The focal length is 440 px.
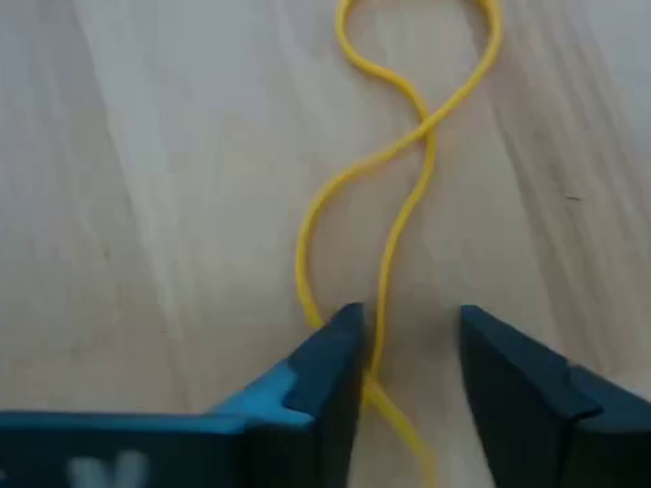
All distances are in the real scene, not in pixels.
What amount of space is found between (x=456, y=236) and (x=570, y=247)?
2.3 centimetres

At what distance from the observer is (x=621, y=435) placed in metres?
0.045

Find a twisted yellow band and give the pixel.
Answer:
(398, 228)

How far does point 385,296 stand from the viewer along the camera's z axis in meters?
0.091

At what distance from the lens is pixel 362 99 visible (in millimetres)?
90

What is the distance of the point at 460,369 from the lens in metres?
0.090

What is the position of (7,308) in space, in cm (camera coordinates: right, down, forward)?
(-6.7, 1.4, 9.7)

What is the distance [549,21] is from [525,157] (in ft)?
0.094

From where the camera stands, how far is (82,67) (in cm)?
9.5

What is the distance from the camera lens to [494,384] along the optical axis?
0.079 meters

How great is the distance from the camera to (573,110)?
87 millimetres

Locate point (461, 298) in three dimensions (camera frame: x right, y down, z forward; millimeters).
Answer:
(28, 11, 89)

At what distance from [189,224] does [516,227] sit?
0.223ft

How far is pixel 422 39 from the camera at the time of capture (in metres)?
0.089

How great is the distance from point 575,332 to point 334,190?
0.185 ft
